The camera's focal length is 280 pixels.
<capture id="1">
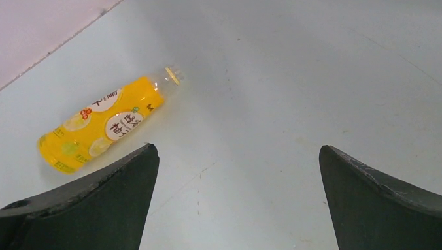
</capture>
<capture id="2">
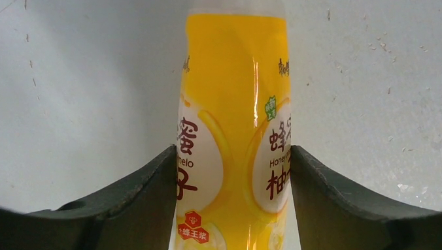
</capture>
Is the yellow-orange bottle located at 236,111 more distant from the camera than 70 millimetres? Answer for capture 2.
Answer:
yes
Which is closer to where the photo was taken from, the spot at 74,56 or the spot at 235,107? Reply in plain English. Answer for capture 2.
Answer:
In the depth comparison of the spot at 74,56 and the spot at 235,107, the closer one is the spot at 235,107.
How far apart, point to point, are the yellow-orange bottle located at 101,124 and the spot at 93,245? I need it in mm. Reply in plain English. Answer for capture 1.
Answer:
The direct distance between the yellow-orange bottle located at 101,124 and the spot at 93,245 works out to 319 millimetres.
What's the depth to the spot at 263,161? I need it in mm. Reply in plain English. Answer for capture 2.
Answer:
The z-distance from the camera to the spot at 263,161 is 124 millimetres.
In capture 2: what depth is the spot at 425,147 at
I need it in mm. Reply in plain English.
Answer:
The distance from the camera to the spot at 425,147 comes out to 181 millimetres.
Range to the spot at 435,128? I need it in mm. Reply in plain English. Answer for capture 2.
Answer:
The depth at the spot at 435,128 is 177 millimetres.
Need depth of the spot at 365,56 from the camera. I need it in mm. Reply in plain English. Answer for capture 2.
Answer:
The image puts the spot at 365,56 at a depth of 165 millimetres.
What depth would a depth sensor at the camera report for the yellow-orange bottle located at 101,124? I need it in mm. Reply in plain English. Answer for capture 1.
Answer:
The distance between the lens and the yellow-orange bottle located at 101,124 is 385 millimetres.
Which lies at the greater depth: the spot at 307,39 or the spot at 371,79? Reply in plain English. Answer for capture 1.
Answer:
When the spot at 307,39 and the spot at 371,79 are compared by camera distance, the farther is the spot at 307,39.
